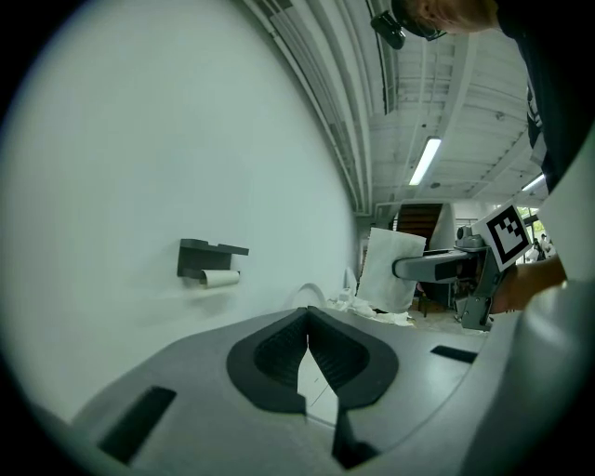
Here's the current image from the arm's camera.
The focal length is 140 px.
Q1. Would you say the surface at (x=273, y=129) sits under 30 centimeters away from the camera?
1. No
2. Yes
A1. 1. No

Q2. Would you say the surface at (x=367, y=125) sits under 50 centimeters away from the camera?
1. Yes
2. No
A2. 2. No

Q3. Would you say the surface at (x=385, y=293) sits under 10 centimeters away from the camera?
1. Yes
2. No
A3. 2. No

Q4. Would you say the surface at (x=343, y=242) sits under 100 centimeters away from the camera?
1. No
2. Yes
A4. 1. No

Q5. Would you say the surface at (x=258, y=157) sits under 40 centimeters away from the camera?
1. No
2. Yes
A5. 1. No

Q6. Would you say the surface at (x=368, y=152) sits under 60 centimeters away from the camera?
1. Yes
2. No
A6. 2. No

